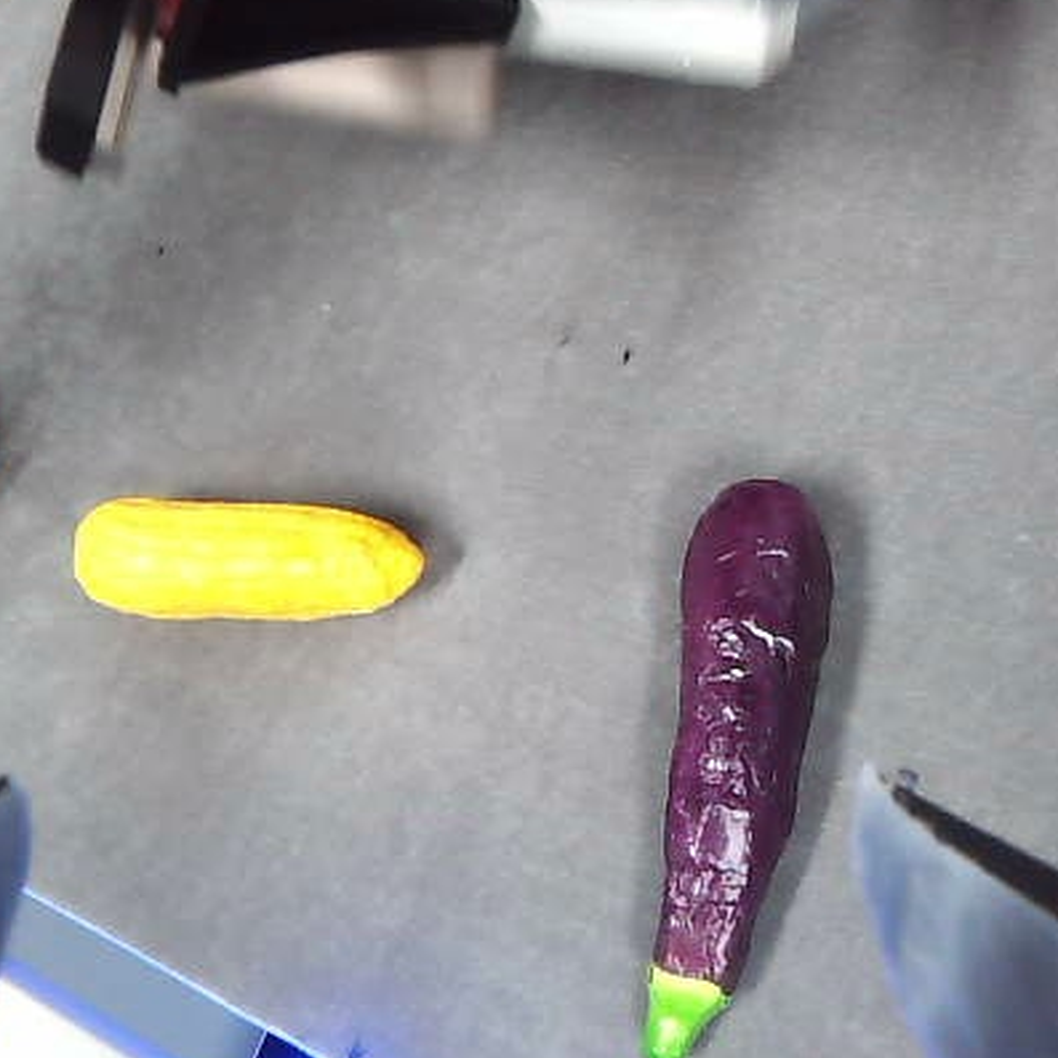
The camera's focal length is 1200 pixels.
grip width for the corn:
4.0 centimeters.
true length of the eggplant:
15.2 centimeters.
more distant: the eggplant or the corn:
The corn.
the eggplant width (real):
3.5 centimeters.
